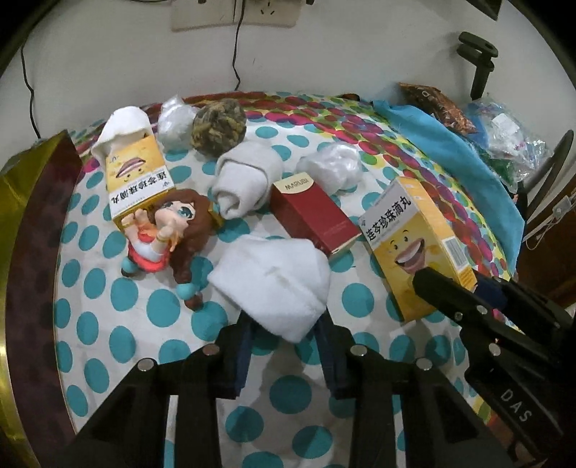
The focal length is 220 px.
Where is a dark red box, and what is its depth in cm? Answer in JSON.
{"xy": [301, 205], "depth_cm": 13.7}
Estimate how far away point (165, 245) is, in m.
0.10
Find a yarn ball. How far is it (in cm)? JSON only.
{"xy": [219, 127], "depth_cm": 15.7}
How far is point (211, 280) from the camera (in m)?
0.11
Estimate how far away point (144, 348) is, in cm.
10.6
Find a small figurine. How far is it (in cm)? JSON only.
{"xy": [165, 236], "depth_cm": 9.3}
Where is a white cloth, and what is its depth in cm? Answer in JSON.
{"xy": [279, 280], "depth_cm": 9.8}
